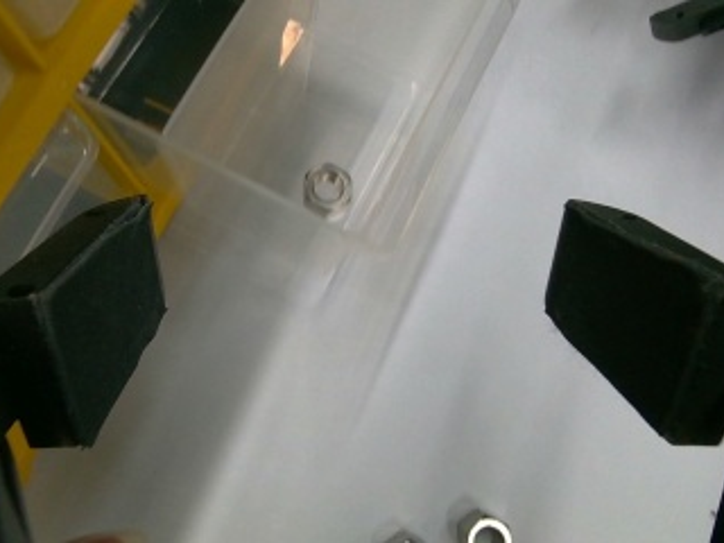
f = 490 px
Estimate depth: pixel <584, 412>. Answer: 25.5 cm.
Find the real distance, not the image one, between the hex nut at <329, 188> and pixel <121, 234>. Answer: 18.1 cm.
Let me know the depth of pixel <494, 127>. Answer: 27.9 cm.
